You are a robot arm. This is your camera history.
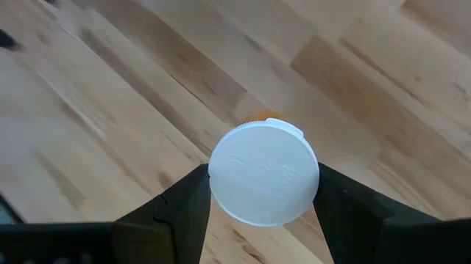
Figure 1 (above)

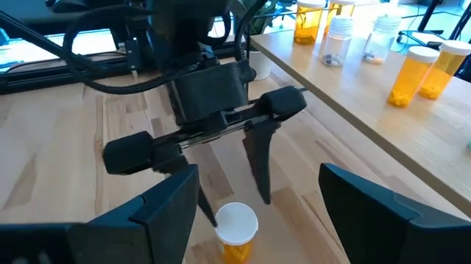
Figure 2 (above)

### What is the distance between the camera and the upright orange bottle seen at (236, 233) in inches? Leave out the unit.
9.3

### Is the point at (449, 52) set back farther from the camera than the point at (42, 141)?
No

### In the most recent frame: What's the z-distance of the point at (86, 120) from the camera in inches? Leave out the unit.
18.6

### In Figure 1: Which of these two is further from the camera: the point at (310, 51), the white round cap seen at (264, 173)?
point at (310, 51)

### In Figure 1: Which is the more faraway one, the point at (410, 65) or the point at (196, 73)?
point at (196, 73)

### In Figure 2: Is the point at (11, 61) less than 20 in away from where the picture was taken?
No

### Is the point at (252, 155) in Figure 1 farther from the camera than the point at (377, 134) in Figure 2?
No

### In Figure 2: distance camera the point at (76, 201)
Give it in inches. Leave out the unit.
13.0

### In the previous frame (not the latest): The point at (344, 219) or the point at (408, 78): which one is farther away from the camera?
point at (408, 78)

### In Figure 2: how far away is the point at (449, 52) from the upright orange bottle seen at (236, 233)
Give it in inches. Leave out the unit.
11.3

